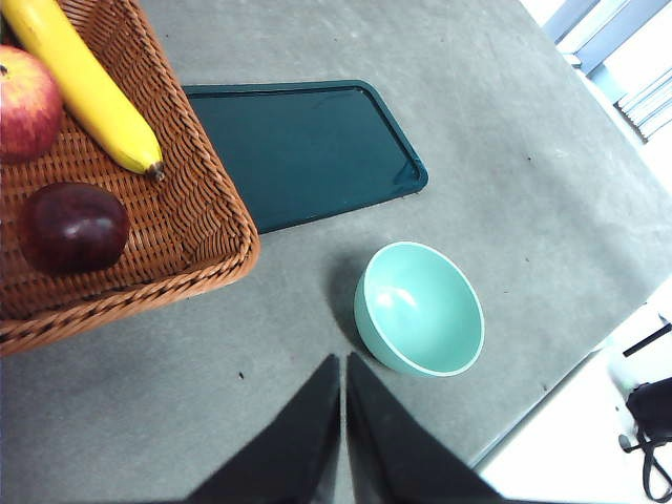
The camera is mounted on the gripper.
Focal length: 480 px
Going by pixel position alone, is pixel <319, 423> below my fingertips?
Yes.
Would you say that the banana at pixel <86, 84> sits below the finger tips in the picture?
No.
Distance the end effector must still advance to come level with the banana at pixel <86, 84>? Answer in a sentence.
Looking down the gripper's axis, the fingertips are behind the banana at pixel <86, 84> by 0.267 m.
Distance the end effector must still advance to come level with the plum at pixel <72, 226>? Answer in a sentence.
Looking down the gripper's axis, the fingertips are behind the plum at pixel <72, 226> by 0.164 m.
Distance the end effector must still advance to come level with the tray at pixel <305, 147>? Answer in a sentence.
Looking down the gripper's axis, the fingertips are behind the tray at pixel <305, 147> by 0.399 m.
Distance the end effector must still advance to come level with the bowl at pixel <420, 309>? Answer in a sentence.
Looking down the gripper's axis, the fingertips are behind the bowl at pixel <420, 309> by 0.306 m.
